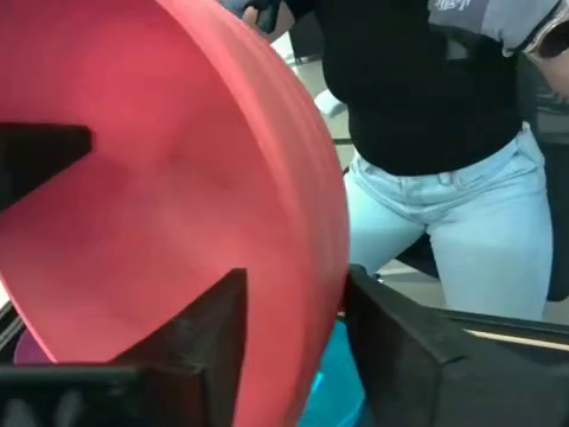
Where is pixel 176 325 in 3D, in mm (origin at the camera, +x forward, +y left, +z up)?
(69, 20, -21)

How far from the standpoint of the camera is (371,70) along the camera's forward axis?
613 millimetres

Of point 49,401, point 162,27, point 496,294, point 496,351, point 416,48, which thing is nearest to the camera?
point 49,401

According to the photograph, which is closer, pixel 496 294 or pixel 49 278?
pixel 49 278

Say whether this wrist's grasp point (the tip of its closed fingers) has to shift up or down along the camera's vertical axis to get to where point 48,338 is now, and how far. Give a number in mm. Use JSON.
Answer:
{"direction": "down", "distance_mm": 28}

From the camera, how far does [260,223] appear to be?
13.8cm

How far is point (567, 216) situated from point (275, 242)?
76.3 centimetres

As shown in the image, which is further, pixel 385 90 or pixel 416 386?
pixel 385 90

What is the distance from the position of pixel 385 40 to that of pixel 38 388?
0.63 m

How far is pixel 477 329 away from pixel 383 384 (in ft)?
1.17

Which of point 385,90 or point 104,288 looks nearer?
point 104,288

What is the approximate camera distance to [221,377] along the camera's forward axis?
70 millimetres

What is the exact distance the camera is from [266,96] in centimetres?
7.1

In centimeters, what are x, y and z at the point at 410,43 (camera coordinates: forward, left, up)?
(56.7, -18.1, 24.6)

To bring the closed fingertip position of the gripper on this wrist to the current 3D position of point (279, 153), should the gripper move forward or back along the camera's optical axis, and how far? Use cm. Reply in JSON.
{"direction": "back", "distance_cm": 4.2}

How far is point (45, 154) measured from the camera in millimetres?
138

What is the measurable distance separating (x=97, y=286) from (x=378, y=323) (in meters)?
0.12

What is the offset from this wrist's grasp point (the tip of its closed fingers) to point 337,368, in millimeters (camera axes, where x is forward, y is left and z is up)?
(267, -48, -131)

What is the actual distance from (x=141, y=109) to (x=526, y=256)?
689 millimetres

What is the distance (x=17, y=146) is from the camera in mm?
130

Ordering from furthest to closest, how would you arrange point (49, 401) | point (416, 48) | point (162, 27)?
1. point (416, 48)
2. point (162, 27)
3. point (49, 401)

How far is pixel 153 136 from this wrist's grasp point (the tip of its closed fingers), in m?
0.09

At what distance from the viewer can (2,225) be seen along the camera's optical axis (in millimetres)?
142

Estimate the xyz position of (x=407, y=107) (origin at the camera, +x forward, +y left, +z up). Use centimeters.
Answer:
(63.3, -19.7, 17.1)

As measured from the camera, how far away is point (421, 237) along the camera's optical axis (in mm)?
834

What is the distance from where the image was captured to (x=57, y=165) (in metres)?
0.14

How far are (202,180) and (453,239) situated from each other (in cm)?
63.2
